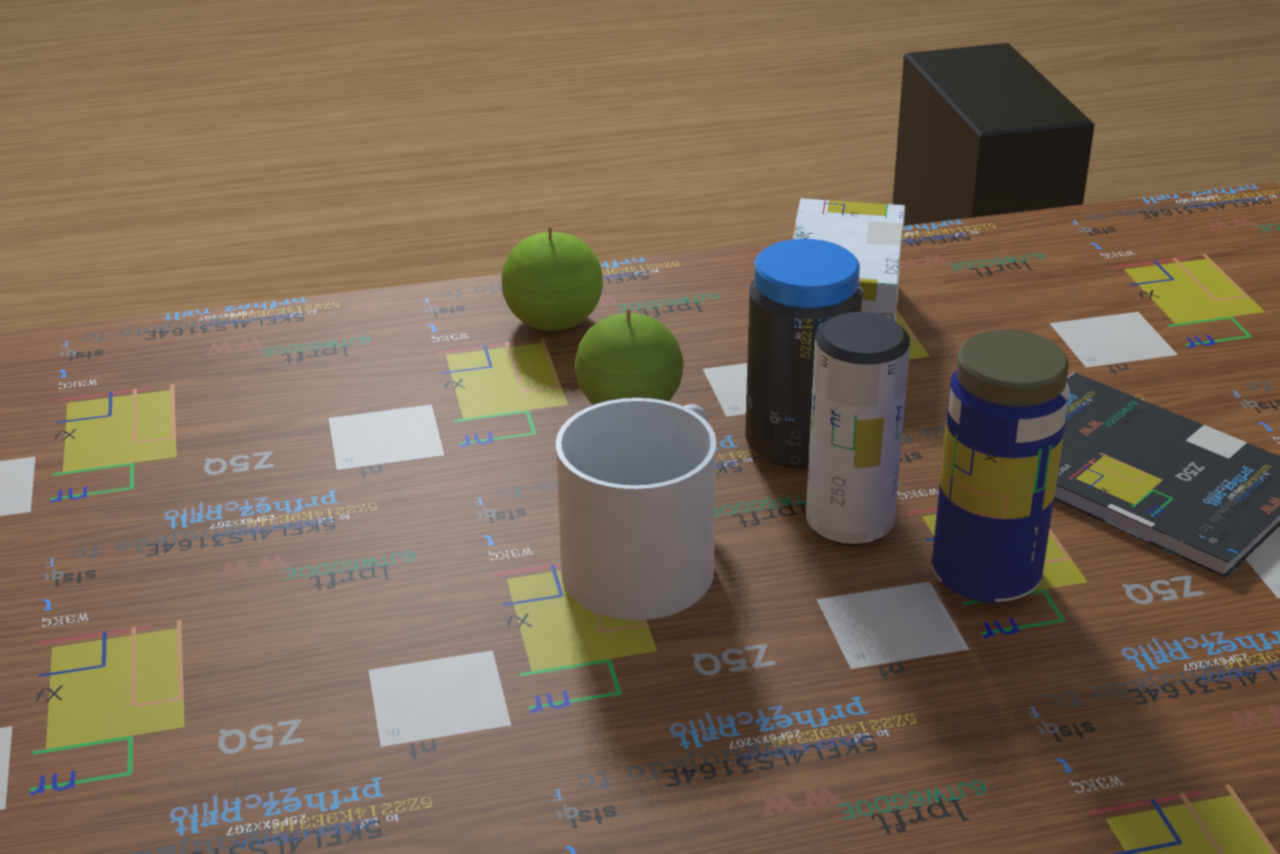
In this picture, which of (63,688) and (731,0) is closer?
(63,688)

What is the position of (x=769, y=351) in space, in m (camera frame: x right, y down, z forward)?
(0.078, -0.046, 1.083)

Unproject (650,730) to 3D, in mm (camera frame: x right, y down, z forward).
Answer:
(5, 158, 933)

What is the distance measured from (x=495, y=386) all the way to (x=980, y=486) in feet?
1.234

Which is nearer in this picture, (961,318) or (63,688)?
(63,688)

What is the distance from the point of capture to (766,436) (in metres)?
1.118

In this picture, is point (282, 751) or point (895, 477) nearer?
point (282, 751)

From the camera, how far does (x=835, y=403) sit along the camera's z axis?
3.303 ft

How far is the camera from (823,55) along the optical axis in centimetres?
359.2

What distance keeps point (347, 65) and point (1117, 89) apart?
1.508 metres

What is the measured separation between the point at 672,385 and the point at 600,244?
5.920ft

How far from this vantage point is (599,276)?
49.29 inches

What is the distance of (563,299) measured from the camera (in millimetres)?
1232

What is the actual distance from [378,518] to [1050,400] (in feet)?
1.338

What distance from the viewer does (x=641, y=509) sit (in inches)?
37.96

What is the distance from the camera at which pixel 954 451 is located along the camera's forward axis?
97.4 cm

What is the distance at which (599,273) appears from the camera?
1253 mm

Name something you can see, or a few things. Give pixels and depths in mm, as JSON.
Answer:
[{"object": "jar", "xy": [1000, 464], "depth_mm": 957}]
